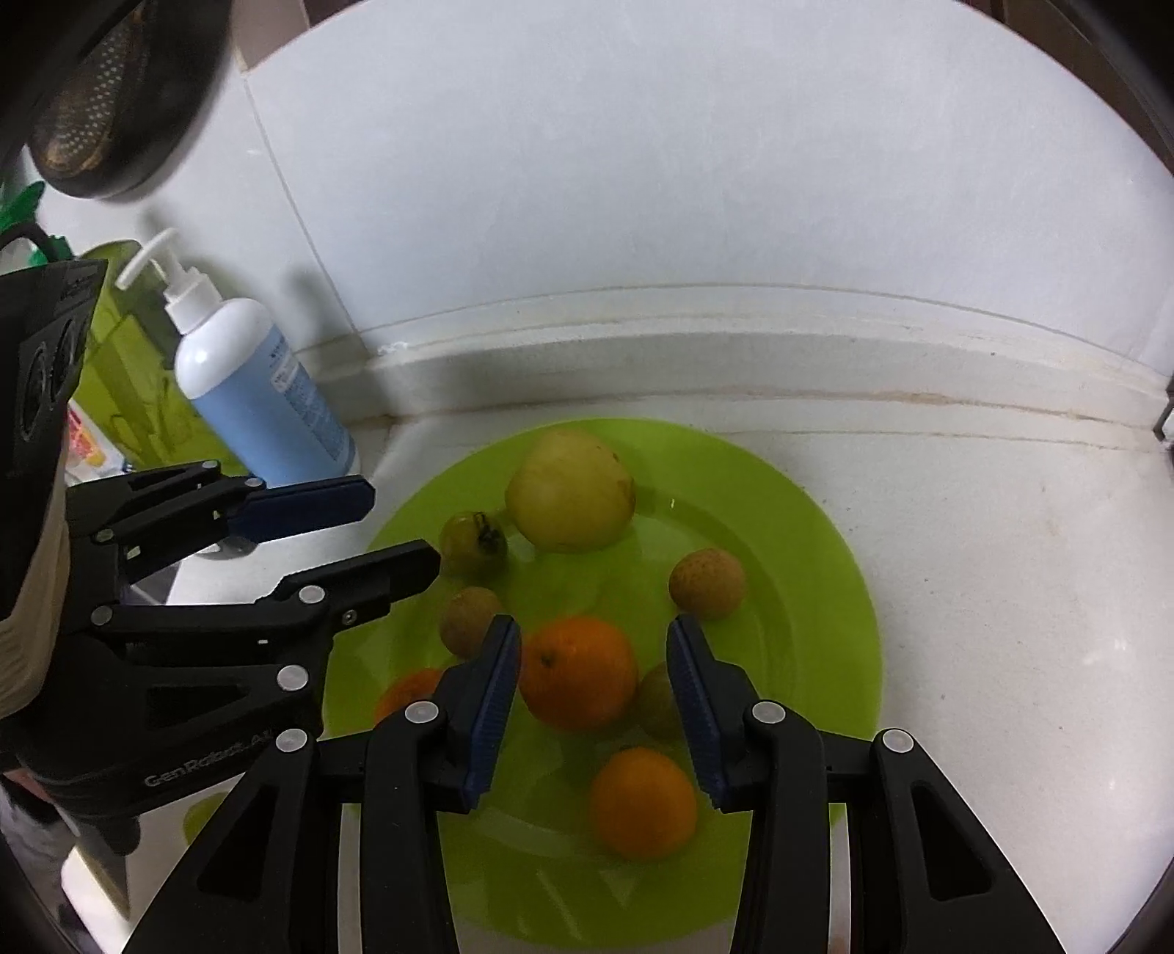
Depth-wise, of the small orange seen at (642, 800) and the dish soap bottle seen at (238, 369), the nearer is the small orange.
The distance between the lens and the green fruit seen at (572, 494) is 16 centimeters.
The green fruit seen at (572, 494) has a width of 5 centimeters.
